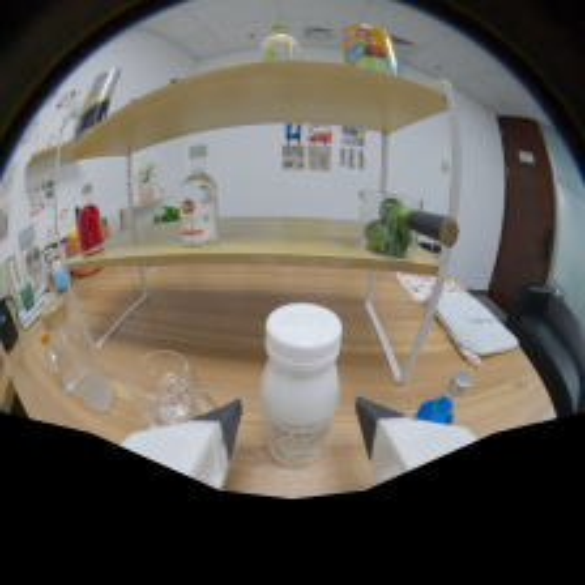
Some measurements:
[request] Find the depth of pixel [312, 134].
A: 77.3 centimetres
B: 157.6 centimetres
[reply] B: 157.6 centimetres
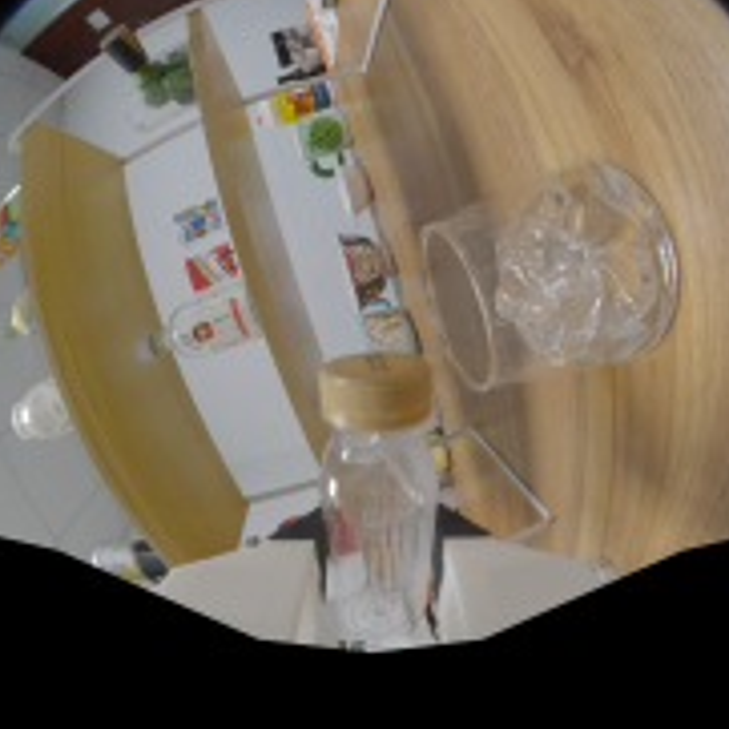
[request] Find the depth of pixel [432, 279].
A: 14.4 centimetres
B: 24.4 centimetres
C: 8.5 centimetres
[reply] A: 14.4 centimetres
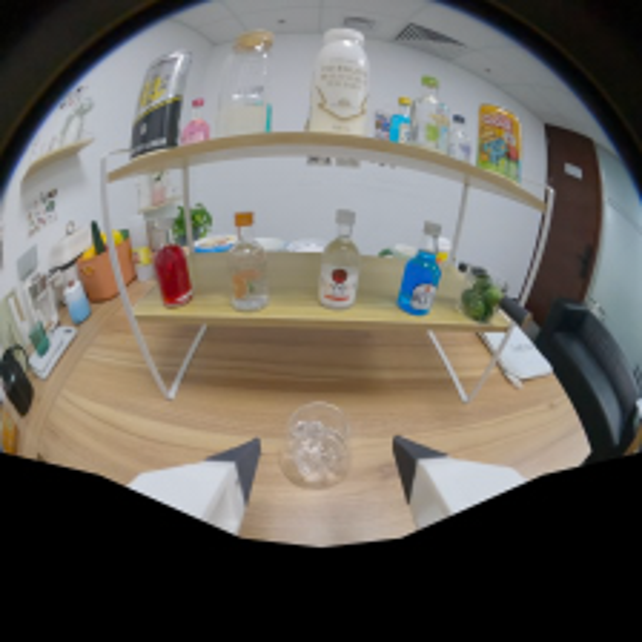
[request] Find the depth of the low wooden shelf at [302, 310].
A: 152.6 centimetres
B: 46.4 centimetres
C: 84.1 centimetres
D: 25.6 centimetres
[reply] D: 25.6 centimetres
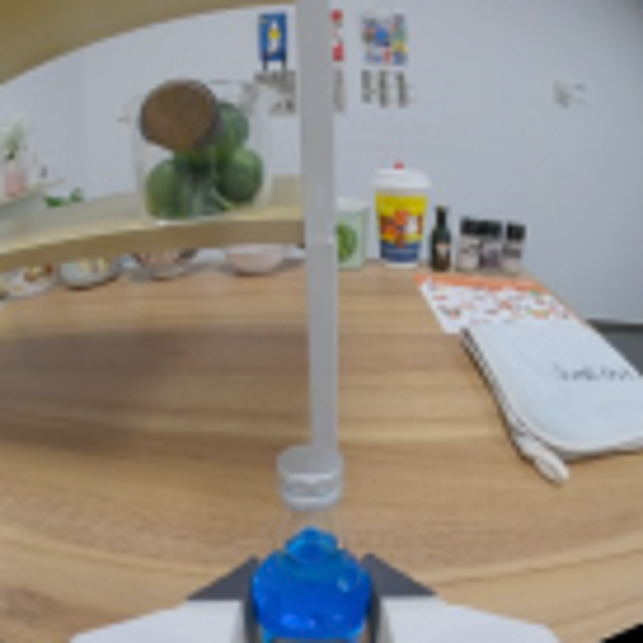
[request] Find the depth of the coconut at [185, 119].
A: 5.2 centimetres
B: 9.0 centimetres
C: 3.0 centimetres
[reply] B: 9.0 centimetres
